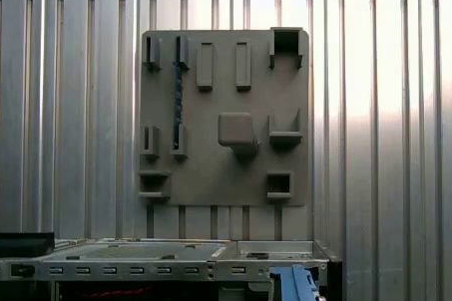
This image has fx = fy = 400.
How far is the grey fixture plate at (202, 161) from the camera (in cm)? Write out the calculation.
Actual size: about 21.3 cm
Edge pixels: (224, 31), (224, 204)
Apparent size = 204 - 31 = 173 px
Depth = focal length * actual size / apparent size = 400 * 21.3 / 173 = 49.2 cm
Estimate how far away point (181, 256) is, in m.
0.338
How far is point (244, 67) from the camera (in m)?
0.476
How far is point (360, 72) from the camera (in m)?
0.492
